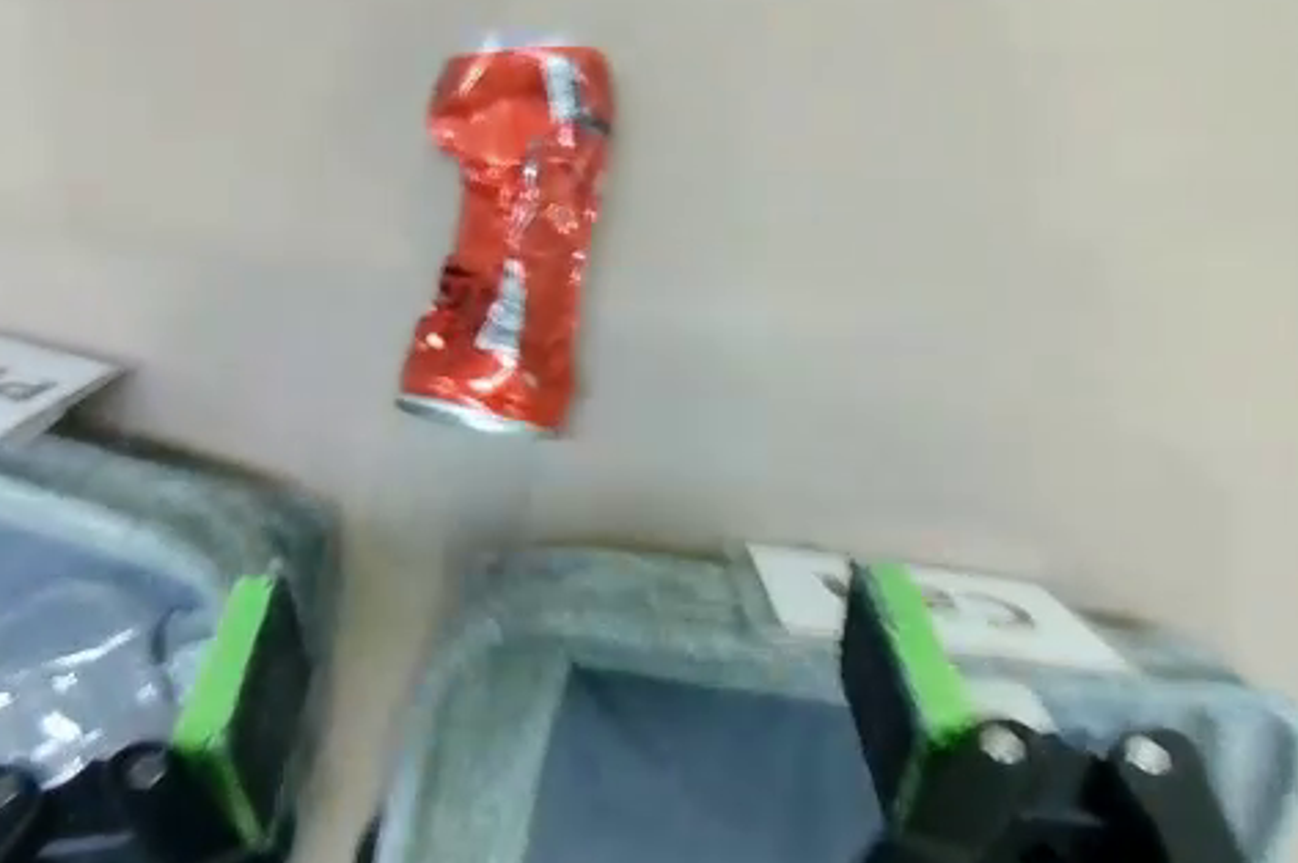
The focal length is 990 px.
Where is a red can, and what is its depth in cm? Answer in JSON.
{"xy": [504, 245], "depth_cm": 29.8}
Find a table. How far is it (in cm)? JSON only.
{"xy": [991, 199], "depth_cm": 33.2}
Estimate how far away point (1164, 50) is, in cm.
33.5
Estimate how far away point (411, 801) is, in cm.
23.0
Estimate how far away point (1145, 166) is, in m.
0.331
